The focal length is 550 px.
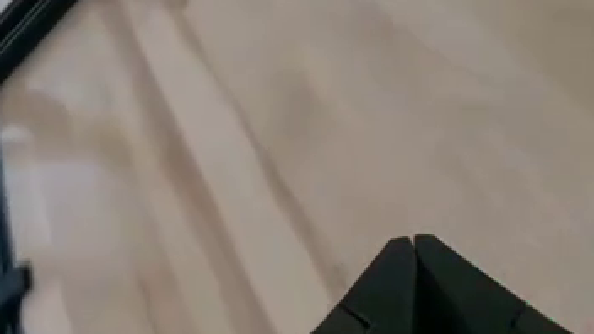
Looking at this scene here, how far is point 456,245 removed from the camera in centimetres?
24.9

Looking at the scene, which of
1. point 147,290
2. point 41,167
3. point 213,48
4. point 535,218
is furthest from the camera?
point 41,167

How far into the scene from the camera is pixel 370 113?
30.8 centimetres

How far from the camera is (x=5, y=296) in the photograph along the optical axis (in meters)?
0.44

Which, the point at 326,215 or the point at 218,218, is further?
the point at 218,218

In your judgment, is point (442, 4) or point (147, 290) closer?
point (442, 4)

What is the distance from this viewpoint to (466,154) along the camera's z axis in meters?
0.26

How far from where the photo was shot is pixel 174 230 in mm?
367

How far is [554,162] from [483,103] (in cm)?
5.0

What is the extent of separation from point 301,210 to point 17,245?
28.5 cm

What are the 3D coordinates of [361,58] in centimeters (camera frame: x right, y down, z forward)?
(4.0, -6.6, 32.9)

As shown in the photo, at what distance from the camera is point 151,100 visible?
444 millimetres

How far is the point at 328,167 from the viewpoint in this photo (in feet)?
1.02

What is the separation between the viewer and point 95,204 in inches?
17.01

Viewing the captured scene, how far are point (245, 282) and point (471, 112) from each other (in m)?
0.16

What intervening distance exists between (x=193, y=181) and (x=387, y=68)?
15.2 centimetres

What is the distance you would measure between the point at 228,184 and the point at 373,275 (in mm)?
275

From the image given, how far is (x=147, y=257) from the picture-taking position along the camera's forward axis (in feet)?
1.23

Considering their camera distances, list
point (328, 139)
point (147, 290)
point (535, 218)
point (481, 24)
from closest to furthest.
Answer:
point (535, 218), point (481, 24), point (328, 139), point (147, 290)

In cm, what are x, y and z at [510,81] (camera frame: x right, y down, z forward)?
(10.7, -4.3, 26.4)

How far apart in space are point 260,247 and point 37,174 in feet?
0.91

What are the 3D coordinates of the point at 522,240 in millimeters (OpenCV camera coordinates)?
(100, 33, 232)

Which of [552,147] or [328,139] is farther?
[328,139]
